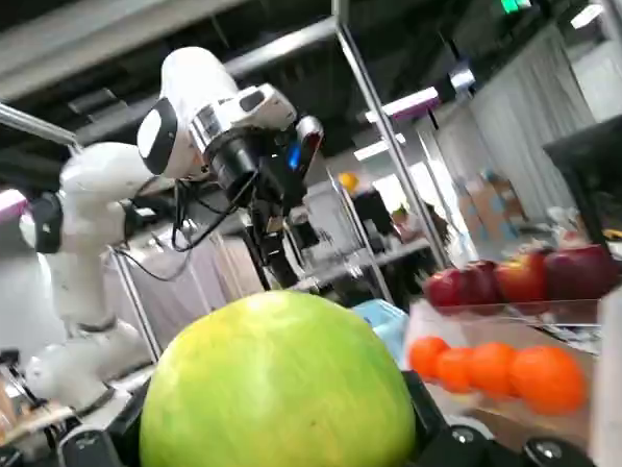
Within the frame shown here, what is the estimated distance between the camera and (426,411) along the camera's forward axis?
4.35 inches

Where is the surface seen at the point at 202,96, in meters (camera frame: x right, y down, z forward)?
(-0.124, -0.157, 0.461)

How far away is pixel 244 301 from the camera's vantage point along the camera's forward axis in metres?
0.12

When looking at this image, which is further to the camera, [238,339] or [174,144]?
[174,144]

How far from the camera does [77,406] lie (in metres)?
0.78

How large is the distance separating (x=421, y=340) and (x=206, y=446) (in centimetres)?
59.5

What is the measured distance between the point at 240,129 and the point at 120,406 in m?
0.66

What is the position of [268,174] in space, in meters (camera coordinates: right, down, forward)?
(-0.045, -0.062, 0.425)

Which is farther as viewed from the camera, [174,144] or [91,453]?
[174,144]

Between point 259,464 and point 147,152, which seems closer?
point 259,464

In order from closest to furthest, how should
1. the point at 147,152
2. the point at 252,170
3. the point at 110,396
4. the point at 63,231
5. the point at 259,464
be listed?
1. the point at 259,464
2. the point at 252,170
3. the point at 147,152
4. the point at 63,231
5. the point at 110,396

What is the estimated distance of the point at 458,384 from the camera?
0.55 metres

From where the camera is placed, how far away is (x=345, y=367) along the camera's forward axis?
0.349ft

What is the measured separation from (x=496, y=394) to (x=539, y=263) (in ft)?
0.58

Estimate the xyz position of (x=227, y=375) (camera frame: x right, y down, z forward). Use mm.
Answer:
(-21, 35, 100)

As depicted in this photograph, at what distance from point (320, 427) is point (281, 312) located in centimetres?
3.3

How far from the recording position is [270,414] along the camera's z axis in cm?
9.5

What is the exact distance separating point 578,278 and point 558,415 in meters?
0.16

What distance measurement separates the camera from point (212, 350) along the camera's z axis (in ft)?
0.35

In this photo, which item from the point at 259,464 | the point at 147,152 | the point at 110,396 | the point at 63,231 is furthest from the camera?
the point at 110,396

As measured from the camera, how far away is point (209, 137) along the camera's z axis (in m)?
0.44

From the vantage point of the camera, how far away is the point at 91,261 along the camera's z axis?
2.386 feet

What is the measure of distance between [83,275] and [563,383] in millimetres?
759
